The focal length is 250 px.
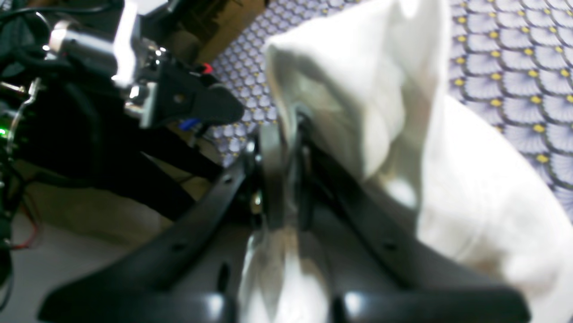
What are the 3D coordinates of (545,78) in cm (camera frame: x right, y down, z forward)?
(22.1, -7.1, 20.5)

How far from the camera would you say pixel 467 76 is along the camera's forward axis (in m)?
0.241

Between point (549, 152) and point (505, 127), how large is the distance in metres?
0.035

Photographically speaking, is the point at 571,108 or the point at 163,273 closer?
the point at 163,273

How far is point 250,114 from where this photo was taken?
15.36 inches

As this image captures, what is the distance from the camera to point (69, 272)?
3.631 feet

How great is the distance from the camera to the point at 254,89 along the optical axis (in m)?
0.412

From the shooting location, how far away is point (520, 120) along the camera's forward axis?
20.2 cm

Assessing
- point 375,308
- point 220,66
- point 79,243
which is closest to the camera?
point 375,308

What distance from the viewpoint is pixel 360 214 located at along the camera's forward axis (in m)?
0.068

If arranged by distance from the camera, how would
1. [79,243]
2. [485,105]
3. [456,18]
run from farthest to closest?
1. [79,243]
2. [456,18]
3. [485,105]

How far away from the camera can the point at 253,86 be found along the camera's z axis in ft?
1.371

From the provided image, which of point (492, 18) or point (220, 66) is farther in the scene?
point (220, 66)

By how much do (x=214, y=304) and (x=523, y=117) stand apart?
0.271 metres

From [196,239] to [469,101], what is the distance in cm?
26.8

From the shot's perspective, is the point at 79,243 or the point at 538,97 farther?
the point at 79,243

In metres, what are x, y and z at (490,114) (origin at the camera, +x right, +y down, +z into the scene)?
(0.181, -0.042, 0.216)

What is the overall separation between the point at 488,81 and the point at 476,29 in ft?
0.234

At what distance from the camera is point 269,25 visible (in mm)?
472

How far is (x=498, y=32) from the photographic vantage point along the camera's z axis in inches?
9.60

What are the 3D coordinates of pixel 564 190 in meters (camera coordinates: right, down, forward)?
(0.195, 0.020, 0.169)
